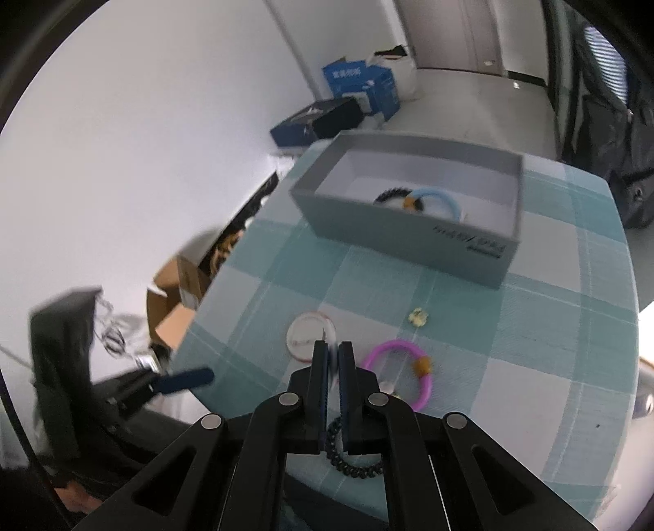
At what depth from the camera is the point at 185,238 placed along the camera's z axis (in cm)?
83.8

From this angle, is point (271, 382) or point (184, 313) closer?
point (271, 382)

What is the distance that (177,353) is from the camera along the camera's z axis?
0.241 metres

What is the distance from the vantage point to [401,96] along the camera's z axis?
1157 millimetres

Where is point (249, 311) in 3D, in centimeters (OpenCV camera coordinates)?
(-8.2, 2.7, 23.5)

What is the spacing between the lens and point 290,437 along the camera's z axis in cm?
6.2

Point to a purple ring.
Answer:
(402, 373)

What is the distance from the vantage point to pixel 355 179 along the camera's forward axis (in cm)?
27.2

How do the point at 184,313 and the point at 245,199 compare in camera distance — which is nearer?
the point at 184,313

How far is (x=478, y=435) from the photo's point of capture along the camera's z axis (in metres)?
0.053

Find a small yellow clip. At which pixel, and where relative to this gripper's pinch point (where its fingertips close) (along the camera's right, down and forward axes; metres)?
(419, 316), offset (0.061, -0.012, 0.046)

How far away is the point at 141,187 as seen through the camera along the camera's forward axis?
2.066ft

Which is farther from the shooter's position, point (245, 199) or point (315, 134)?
point (245, 199)

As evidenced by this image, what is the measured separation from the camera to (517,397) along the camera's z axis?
12.3cm

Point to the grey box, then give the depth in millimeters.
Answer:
(413,212), 149 millimeters

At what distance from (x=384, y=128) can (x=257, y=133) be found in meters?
0.641

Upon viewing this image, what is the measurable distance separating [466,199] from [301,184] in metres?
0.157

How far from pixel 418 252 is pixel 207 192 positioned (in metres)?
0.923

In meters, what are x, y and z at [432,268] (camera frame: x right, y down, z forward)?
(0.080, -0.012, 0.193)
